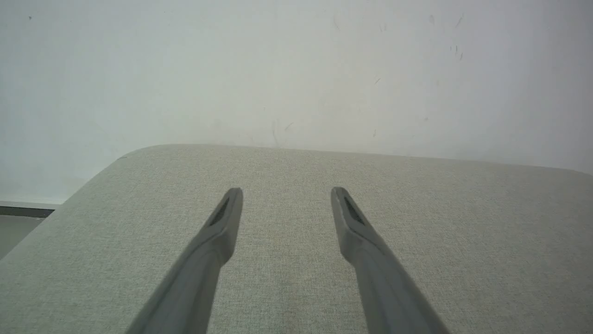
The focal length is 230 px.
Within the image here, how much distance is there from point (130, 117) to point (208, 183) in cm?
40.4

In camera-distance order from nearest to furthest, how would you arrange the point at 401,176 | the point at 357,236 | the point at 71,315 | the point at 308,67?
the point at 357,236
the point at 71,315
the point at 401,176
the point at 308,67

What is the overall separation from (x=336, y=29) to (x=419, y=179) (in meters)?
0.35

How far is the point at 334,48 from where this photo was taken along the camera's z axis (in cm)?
49.6

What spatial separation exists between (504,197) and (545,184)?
112 mm

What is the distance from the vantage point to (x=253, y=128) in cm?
59.0

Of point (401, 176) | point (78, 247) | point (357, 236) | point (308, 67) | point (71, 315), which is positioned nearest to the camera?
point (357, 236)

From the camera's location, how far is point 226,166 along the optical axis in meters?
0.37

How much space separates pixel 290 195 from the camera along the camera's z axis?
0.30 metres

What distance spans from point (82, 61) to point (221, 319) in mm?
637

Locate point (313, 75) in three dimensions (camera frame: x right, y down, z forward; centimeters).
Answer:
(4.3, -19.7, 52.5)

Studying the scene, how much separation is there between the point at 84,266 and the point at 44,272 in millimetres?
34

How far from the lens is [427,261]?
0.717 feet

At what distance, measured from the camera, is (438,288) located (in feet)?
0.65

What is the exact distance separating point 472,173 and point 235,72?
503 millimetres

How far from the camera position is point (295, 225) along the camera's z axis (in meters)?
0.26

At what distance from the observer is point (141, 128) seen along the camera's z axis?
583 mm

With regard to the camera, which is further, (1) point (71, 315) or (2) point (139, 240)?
(2) point (139, 240)

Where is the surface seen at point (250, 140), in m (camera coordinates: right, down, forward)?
(-0.116, -0.054, 0.606)

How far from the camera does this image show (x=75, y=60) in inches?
19.40

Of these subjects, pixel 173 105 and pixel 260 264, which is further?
pixel 173 105

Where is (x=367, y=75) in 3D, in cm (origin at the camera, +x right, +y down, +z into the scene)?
(17.0, -19.9, 52.7)
